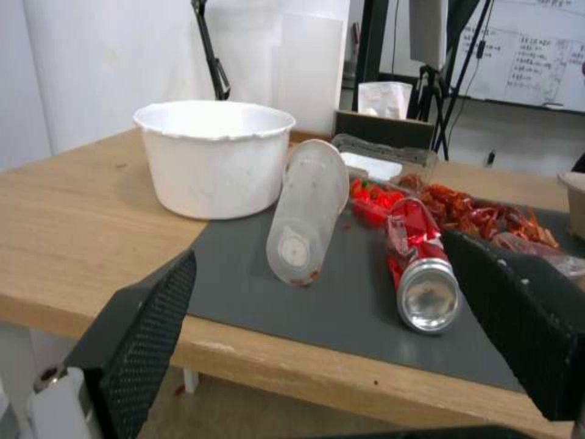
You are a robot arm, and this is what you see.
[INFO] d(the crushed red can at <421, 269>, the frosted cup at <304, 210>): 11.3cm.
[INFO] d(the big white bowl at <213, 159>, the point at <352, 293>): 19.6cm.
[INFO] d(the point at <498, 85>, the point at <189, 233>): 272.3cm.
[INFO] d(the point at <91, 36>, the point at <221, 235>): 78.7cm.
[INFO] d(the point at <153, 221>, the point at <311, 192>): 21.3cm.
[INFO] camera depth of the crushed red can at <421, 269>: 24.7cm.
